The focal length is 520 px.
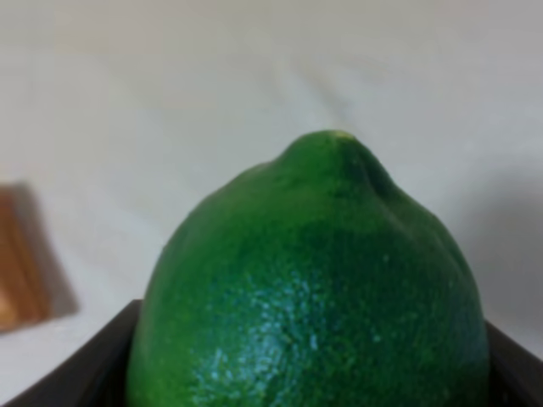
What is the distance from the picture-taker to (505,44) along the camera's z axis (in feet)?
0.930

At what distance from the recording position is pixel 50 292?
0.996 feet

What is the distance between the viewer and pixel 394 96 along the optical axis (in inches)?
11.34

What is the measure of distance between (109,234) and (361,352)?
0.843 ft

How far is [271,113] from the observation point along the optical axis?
290 millimetres

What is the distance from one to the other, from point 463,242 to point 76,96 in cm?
23.4

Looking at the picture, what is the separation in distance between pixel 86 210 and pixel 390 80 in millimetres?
187

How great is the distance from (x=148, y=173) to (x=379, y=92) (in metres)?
0.138

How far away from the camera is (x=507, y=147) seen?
29.2 centimetres

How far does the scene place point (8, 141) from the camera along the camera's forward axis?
0.295 meters

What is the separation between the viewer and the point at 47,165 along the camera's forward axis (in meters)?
0.296

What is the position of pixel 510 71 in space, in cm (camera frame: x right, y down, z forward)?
(13.0, -7.3, 28.6)

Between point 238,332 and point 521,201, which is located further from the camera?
point 521,201

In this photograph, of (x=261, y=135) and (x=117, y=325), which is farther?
(x=261, y=135)

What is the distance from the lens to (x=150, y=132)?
293 millimetres

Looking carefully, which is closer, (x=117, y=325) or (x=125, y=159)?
(x=117, y=325)

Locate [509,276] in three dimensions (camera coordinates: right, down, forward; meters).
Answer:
(0.137, 0.042, 0.302)
